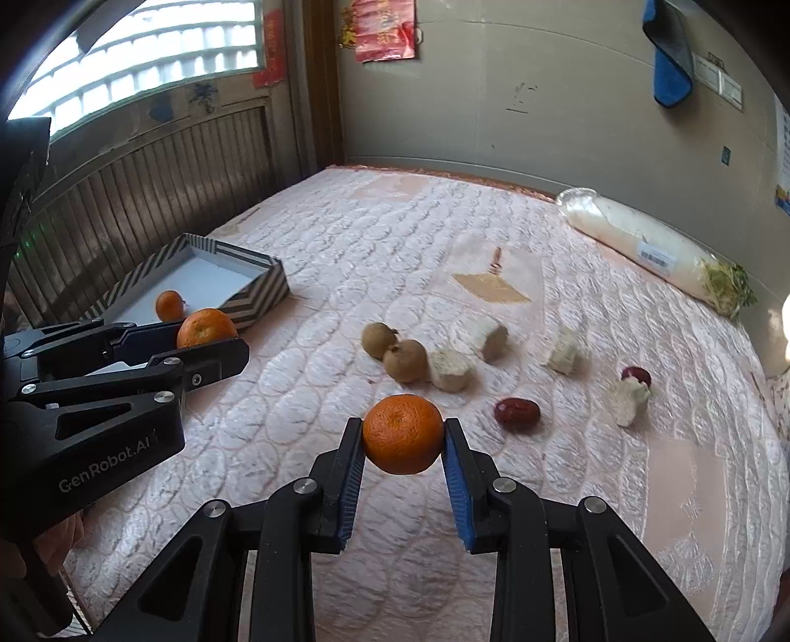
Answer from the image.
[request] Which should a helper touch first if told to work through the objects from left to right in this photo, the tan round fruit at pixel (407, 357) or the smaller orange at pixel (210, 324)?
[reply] the smaller orange
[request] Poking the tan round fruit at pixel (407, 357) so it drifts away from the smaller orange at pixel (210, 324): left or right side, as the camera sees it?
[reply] left
